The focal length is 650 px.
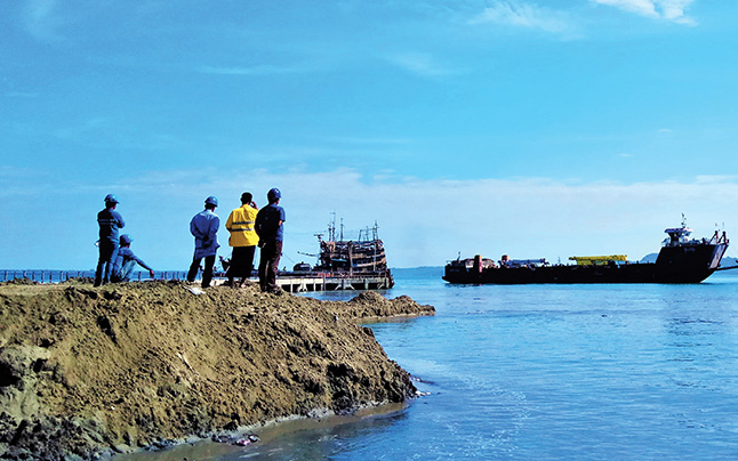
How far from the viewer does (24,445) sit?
21.8ft

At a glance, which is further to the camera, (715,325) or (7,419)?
(715,325)

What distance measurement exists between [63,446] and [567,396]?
8.02m

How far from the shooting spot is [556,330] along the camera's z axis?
87.4 feet

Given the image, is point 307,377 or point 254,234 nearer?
point 307,377

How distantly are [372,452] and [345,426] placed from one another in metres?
1.26

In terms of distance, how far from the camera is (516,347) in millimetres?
19914

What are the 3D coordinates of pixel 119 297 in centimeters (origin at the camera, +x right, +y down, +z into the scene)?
(-344, 93, 897)

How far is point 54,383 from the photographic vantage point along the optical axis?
730 cm

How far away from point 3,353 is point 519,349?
585 inches

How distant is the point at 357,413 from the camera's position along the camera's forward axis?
375 inches

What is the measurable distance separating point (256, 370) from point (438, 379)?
5.39 metres

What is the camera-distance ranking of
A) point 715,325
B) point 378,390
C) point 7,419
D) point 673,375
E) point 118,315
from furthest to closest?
point 715,325 > point 673,375 > point 378,390 > point 118,315 > point 7,419

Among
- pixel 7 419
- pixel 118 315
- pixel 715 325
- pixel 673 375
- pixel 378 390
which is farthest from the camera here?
pixel 715 325

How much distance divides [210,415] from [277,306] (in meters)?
3.07

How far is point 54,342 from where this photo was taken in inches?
306

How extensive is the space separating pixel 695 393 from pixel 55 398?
10.4m

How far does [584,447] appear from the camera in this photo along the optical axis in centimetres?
775

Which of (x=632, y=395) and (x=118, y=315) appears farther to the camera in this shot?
(x=632, y=395)

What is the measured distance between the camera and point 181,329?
9.07 meters

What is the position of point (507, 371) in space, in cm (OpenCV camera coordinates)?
(316, 321, 1453)

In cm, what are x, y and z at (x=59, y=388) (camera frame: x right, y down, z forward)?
(-346, 178, 729)

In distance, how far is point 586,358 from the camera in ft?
55.0
